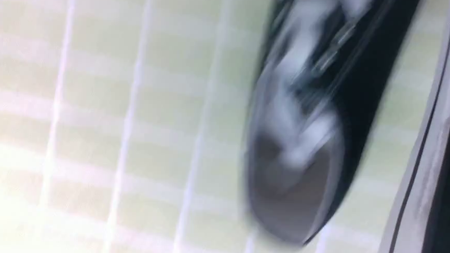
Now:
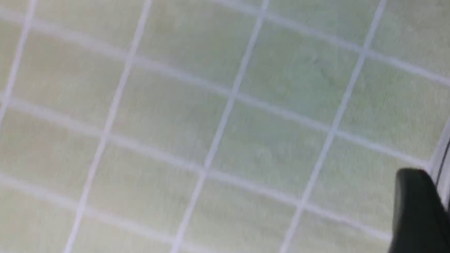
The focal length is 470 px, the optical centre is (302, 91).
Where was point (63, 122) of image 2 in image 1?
out of view
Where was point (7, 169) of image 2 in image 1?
out of view
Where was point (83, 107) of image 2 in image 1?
out of view
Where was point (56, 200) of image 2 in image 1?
out of view
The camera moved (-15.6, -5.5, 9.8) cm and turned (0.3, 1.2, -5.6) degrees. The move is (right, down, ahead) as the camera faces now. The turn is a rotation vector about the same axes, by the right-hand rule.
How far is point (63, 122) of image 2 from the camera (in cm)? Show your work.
Same point in image 1: out of view, so can't triangulate
Depth ≈ 21.8 cm
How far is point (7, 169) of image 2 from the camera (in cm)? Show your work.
Same point in image 1: out of view, so can't triangulate
Depth ≈ 22.2 cm
